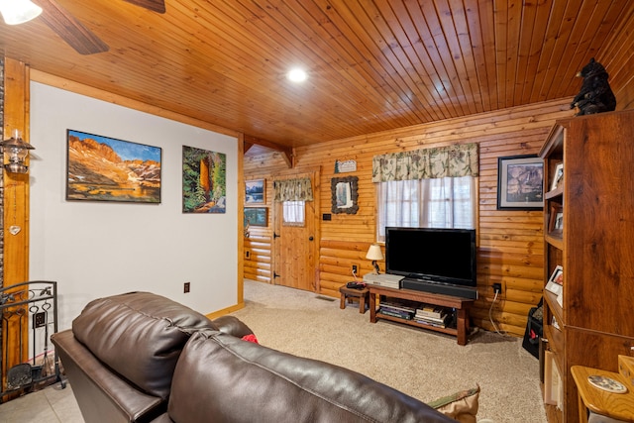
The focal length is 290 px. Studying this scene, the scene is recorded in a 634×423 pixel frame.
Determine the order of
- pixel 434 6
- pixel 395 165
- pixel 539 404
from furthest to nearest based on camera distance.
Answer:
pixel 395 165 → pixel 539 404 → pixel 434 6

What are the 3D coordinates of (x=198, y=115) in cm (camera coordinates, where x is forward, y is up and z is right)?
(346, 114, -140)

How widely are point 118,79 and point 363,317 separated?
11.8 feet

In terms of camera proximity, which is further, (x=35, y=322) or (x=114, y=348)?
(x=35, y=322)

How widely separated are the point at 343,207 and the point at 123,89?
3.04 m

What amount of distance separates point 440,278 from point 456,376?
3.66 ft

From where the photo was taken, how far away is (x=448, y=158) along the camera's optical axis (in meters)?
3.57

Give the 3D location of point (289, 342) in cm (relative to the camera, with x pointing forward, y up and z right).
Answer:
(302, -135, -28)

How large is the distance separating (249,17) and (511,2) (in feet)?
4.93

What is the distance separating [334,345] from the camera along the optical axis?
2.96m

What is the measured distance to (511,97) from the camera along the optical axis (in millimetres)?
2955

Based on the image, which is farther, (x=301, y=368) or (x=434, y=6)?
(x=434, y=6)

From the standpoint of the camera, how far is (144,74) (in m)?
2.46

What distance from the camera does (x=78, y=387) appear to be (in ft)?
3.78

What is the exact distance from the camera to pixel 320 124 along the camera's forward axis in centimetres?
380

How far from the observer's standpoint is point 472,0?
1.62 m

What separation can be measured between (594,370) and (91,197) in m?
3.70

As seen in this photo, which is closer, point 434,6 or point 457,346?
point 434,6

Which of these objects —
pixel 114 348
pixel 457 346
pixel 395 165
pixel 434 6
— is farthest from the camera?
pixel 395 165

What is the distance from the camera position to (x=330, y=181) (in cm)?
470

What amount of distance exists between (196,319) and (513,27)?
241 centimetres

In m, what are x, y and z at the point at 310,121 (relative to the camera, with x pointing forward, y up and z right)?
(3.68, 1.14, -0.08)

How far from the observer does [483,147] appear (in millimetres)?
3408
